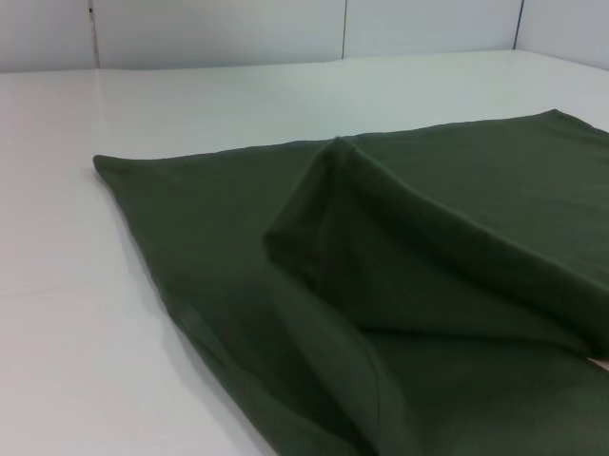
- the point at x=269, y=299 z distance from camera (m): 0.315
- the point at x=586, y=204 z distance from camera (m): 0.451
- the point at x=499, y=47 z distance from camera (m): 1.088
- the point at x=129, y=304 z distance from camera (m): 0.312
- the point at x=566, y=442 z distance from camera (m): 0.237
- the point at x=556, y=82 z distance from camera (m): 0.862
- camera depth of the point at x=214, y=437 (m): 0.232
